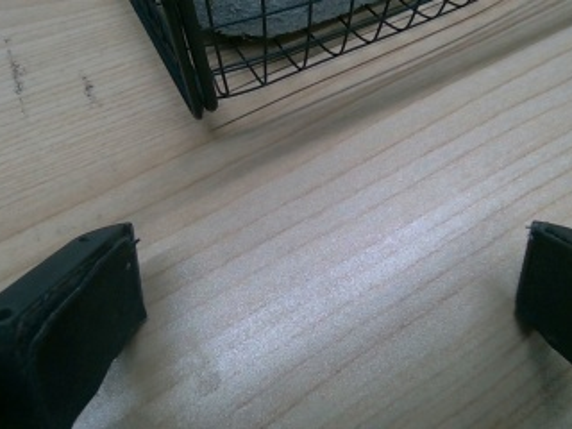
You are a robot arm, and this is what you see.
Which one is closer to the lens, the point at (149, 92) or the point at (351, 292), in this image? the point at (351, 292)
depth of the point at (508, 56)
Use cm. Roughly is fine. 14 centimeters
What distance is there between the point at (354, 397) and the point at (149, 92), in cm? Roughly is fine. 11 centimeters
